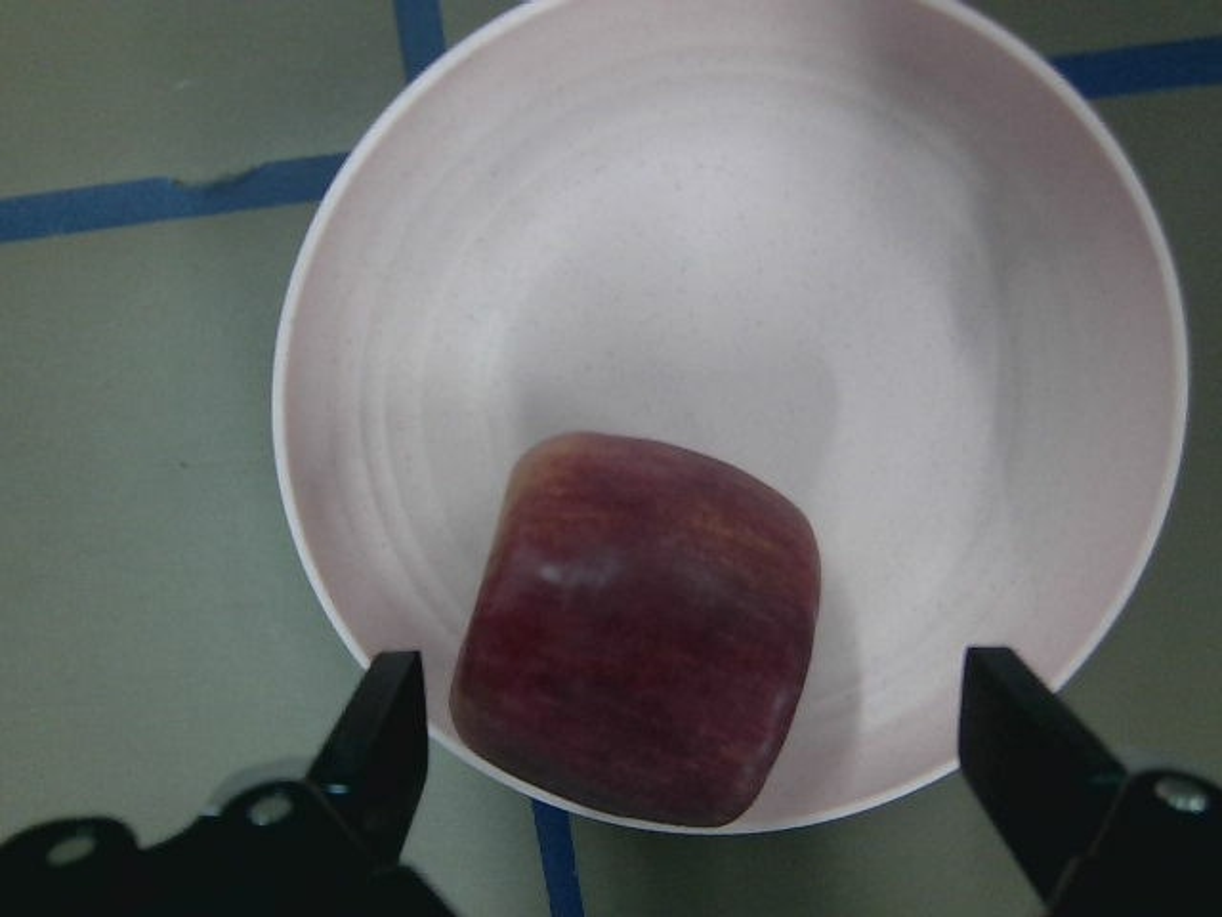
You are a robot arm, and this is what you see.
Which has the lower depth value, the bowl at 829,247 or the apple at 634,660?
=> The apple.
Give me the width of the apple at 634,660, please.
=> 5.9 centimetres.
